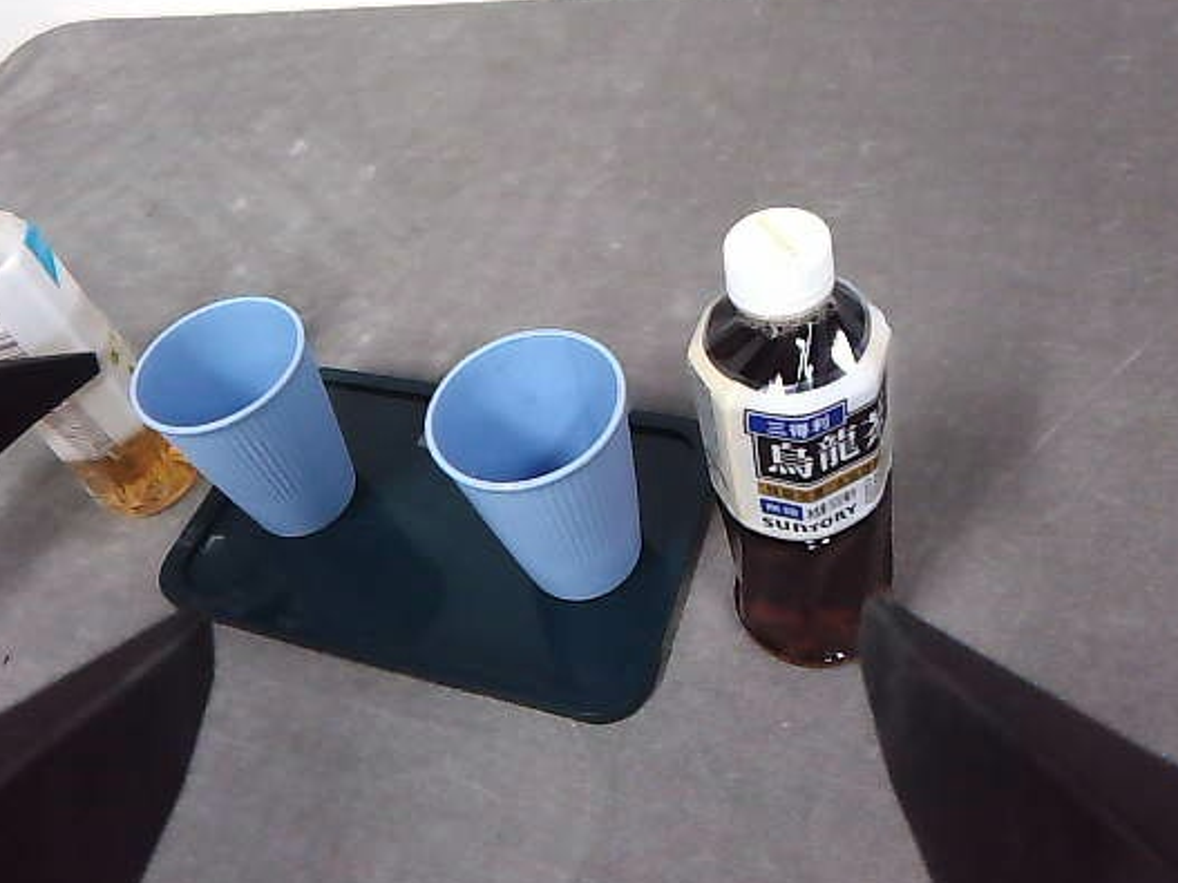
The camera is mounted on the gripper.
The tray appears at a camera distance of 0.48 m.
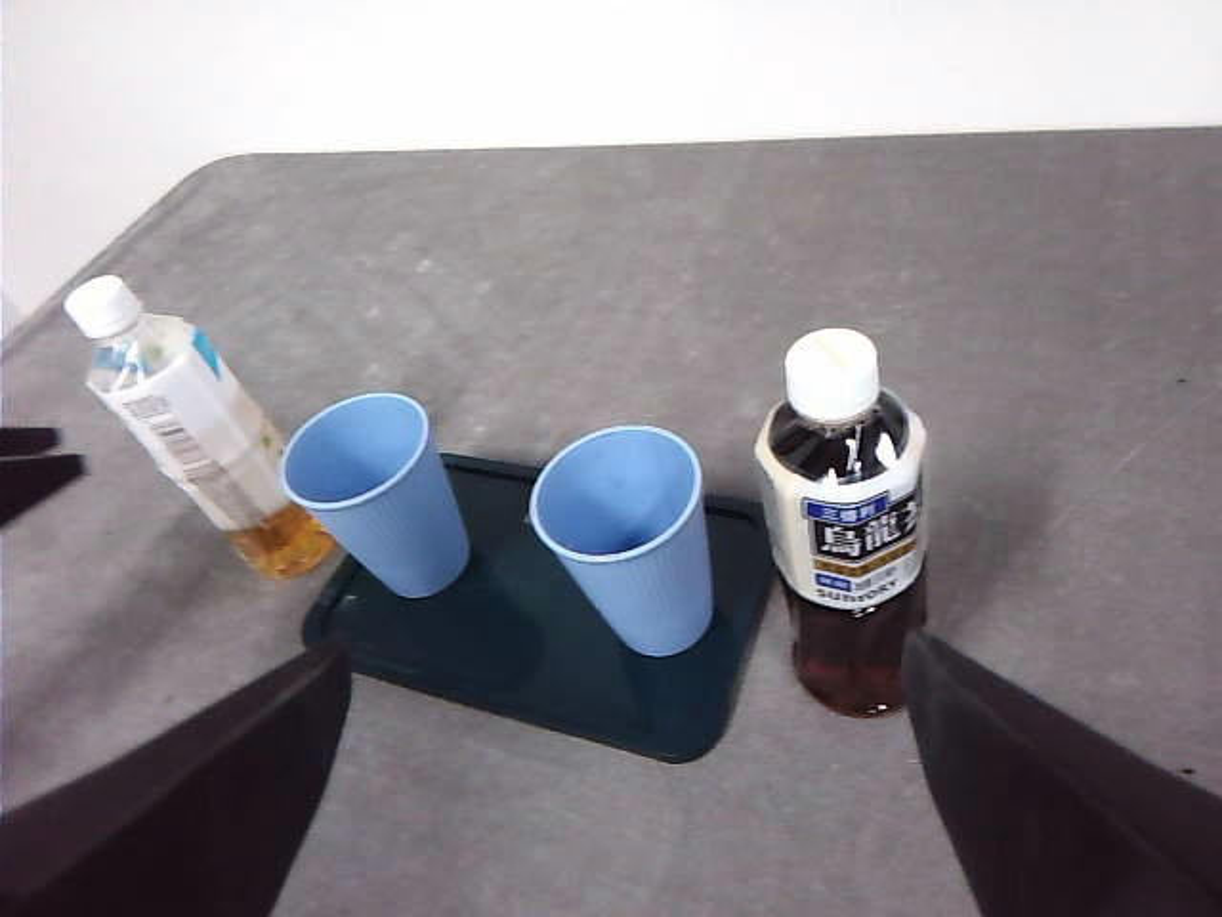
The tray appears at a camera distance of 0.48 m.
